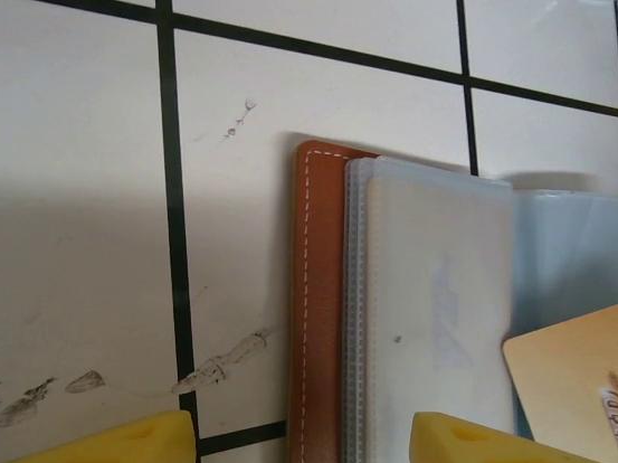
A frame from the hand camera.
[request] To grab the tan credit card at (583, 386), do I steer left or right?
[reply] right
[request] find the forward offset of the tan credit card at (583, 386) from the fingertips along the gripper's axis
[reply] 3.1 cm
